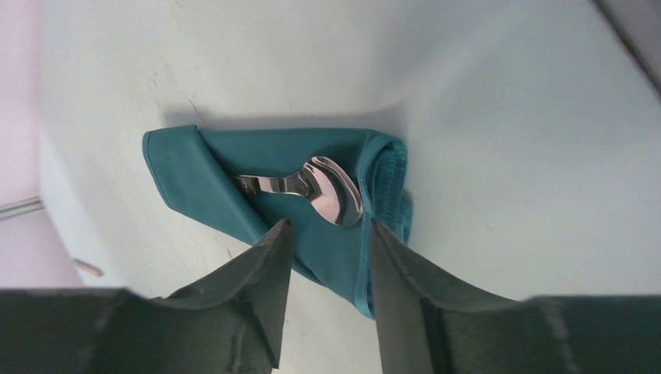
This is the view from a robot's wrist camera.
**Question:** What's the depth of the teal case at (187, 167) in this frame? Round it. Tell me briefly. (Use "skip" if it's out of view.)
**Answer:** The camera is 28 cm from the teal case at (187, 167).

**Question:** Find a spoon and give the pixel. (Use "skip" if it's out of view.)
**Answer:** (330, 195)

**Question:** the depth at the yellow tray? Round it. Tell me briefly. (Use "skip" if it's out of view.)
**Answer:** skip

**Question:** Need depth of point (464, 284) from the camera. Round it. Tell me briefly.
**Answer:** Close to 8 cm.

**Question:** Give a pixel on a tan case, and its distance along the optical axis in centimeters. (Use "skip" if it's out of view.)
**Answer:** skip

**Question:** Checking: how far is point (349, 33) from point (380, 15)? Round it. Tell me briefly.
**Answer:** The distance is about 2 cm.

